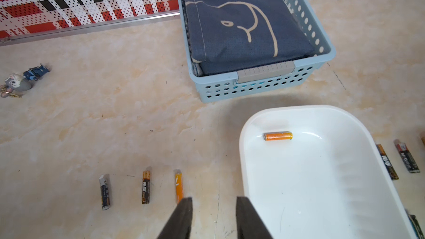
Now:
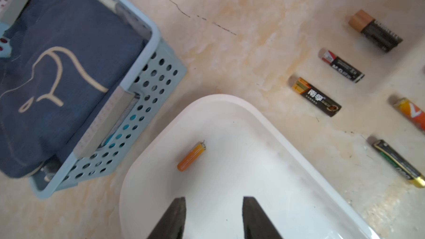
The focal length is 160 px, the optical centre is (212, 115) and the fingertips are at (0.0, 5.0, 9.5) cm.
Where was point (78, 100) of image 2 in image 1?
[260, 47]
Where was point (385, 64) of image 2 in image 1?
out of view
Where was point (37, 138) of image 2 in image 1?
[223, 46]
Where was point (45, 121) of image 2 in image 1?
[236, 41]
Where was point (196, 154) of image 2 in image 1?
[284, 137]
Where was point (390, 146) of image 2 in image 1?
[417, 221]
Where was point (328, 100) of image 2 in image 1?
[392, 169]
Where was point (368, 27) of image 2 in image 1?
out of view
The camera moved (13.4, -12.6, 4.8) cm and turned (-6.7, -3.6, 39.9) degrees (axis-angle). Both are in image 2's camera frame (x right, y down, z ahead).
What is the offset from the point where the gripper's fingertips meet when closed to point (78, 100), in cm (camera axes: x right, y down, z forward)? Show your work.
Match in image 1: (260, 47)
Lens distortion: small
Without the rotation = (260, 47) rotated by (6.7, 3.6, -39.9) degrees = (208, 4)
Disparity in x = 208 - 78 = 130 px
Pixels from centre = 208 - 212 = -4 px
Depth = (focal length · move right - pixels from centre · move ahead) / disparity = (160 · 13.4 - (-4) · 4.8) / 130 = (2144 - (-19.2)) / 130 = 2163.2 / 130 = 16.6 cm
Right of the camera ≈ -14.1 cm
Down from the camera ≈ -1.6 cm
From the fingertips = (right, down, depth) - fingertips = (-14.1, -1.6, 16.6) - (0.0, 5.0, 9.5) = (-14.1, -6.6, 7.1) cm
Between the fingers? no
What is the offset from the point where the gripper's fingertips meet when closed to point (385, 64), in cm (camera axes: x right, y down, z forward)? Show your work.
Match in image 1: out of view, so can't triangulate
Depth by eye ≈ 16.3 cm
Right of the camera ≈ 17.7 cm
Down from the camera ≈ -5.0 cm
From the fingertips = (right, down, depth) - fingertips = (17.7, -5.0, 16.3) - (0.0, 5.0, 9.5) = (17.7, -10.0, 6.8) cm
Between the fingers? no
